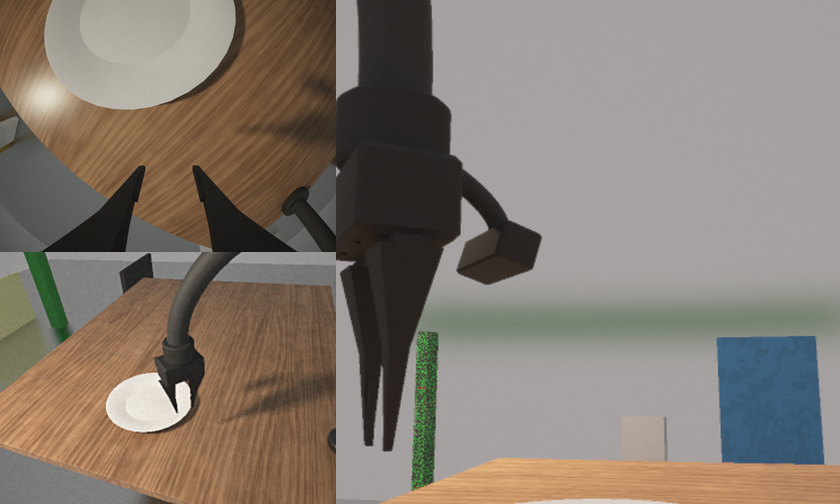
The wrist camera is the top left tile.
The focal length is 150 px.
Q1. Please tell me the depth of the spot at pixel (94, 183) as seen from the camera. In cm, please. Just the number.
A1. 22.8

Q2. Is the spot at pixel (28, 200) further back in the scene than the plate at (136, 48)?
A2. yep

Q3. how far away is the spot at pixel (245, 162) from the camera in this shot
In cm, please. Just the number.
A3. 22.1

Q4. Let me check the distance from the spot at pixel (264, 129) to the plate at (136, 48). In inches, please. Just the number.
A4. 8.6

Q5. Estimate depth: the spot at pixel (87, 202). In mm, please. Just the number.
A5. 1365

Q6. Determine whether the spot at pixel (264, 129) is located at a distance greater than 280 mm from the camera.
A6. nope

